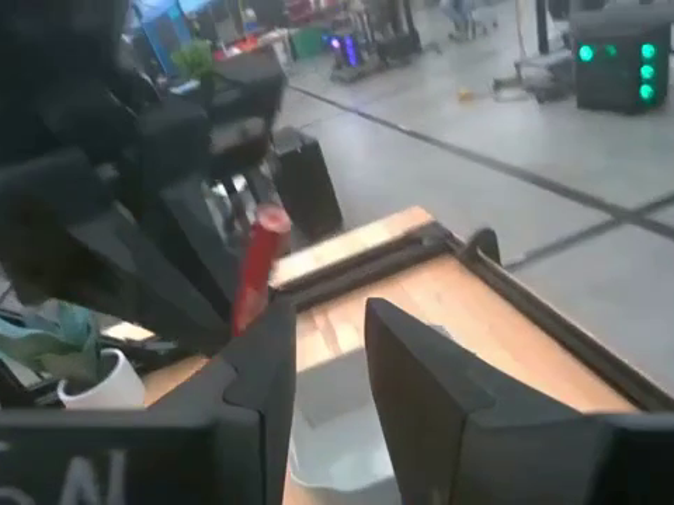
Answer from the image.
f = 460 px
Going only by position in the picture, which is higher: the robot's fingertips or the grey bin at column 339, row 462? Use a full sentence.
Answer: The robot's fingertips are higher in the picture.
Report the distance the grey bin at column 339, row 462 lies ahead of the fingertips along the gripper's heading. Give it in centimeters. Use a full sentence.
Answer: The grey bin lies ahead of the gripper tips, along the gripper axis, by 27.2 cm.
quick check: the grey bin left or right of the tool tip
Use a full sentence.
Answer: To line up with the grey bin, the gripper must shift right.
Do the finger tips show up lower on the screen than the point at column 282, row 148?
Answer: Yes.
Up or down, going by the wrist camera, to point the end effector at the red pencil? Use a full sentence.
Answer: The gripper, to aim squarely at the red pencil, must move in the image up.
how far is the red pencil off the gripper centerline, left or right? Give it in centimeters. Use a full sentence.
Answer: Taken left-right from the claw, the red pencil is located 1.4 cm left.
